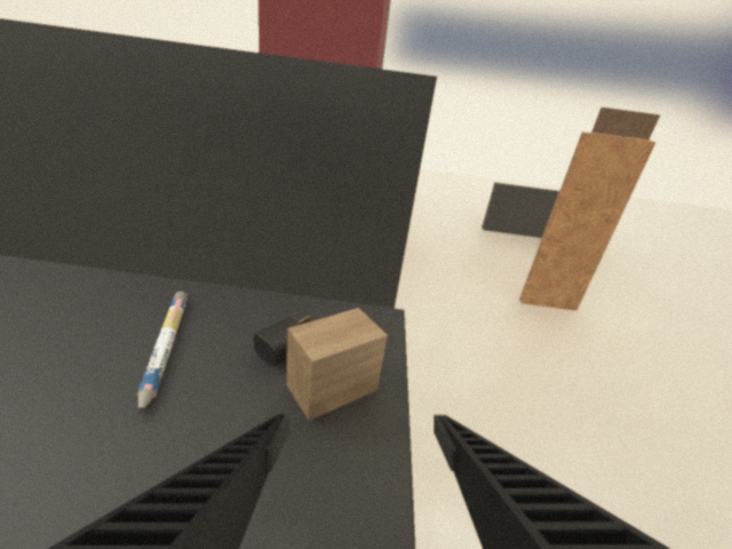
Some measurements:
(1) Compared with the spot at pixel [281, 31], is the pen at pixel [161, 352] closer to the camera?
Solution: Yes
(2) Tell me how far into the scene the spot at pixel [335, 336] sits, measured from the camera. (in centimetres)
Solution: Around 22.7 centimetres.
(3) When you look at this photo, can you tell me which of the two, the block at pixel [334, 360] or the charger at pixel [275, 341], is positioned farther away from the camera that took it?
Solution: That's the charger.
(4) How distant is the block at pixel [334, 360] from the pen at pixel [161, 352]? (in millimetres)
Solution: Around 125 millimetres, point to point.
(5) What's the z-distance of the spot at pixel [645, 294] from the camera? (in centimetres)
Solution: Looks like 213.0 centimetres.
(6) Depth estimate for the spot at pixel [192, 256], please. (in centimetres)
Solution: About 56.0 centimetres.
